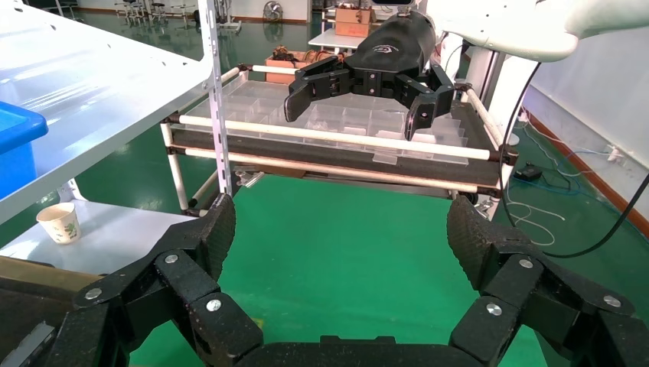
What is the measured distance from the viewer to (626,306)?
3.53 inches

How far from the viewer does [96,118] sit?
0.570m

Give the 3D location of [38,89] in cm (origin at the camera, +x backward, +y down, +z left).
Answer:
(-58.9, -17.6, 51.1)

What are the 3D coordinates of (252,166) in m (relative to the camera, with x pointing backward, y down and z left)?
(-1.112, -0.071, 0.244)

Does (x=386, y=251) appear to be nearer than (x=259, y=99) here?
Yes

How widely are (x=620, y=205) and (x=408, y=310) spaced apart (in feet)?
7.988

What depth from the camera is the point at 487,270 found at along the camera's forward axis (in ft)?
0.411

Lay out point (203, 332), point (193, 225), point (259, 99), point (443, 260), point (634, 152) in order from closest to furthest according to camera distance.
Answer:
point (203, 332) → point (193, 225) → point (443, 260) → point (259, 99) → point (634, 152)

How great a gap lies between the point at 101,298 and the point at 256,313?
49.4 cm

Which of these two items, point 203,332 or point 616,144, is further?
point 616,144

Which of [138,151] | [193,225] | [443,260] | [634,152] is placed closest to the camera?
[193,225]

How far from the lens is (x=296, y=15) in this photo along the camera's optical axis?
5214mm

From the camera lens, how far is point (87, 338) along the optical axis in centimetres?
7.6

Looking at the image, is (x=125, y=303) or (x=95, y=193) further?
(x=95, y=193)

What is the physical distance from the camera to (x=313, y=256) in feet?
2.172

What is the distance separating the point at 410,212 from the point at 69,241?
848 millimetres

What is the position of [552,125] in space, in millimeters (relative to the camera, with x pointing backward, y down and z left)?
(-2967, -563, -2045)

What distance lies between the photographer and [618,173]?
2.224m

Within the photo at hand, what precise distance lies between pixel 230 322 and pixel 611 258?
2.477 metres

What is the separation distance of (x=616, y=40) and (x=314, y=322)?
9.846 feet

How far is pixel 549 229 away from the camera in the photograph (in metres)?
2.064

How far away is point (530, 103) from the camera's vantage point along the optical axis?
3342mm

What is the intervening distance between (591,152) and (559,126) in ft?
1.693
